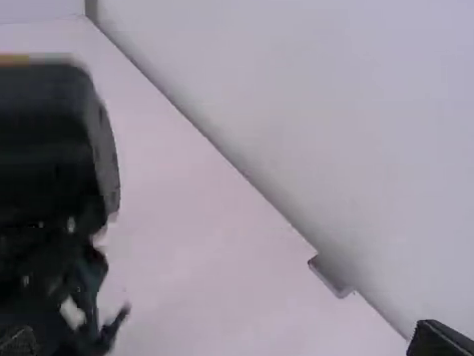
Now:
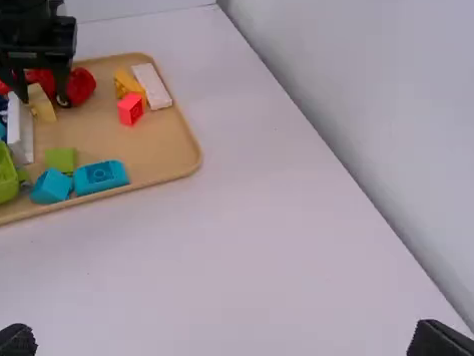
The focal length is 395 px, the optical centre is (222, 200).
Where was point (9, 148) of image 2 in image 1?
out of view
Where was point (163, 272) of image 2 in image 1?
hidden
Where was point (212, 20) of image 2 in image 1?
[83, 29]
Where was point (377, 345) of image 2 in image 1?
[240, 256]
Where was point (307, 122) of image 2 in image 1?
[173, 107]
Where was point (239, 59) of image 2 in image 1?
[110, 60]
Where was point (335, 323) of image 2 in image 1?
[206, 245]
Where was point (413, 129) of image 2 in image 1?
[249, 98]
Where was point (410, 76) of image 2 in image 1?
[241, 58]
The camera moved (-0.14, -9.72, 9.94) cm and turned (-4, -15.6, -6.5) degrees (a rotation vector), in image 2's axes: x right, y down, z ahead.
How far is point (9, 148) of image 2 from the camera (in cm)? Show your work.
In image 1: out of view, so can't triangulate
Depth by eye: about 45.6 cm
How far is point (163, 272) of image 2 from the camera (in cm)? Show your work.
In image 1: hidden, so can't triangulate
Depth by eye: about 41.9 cm
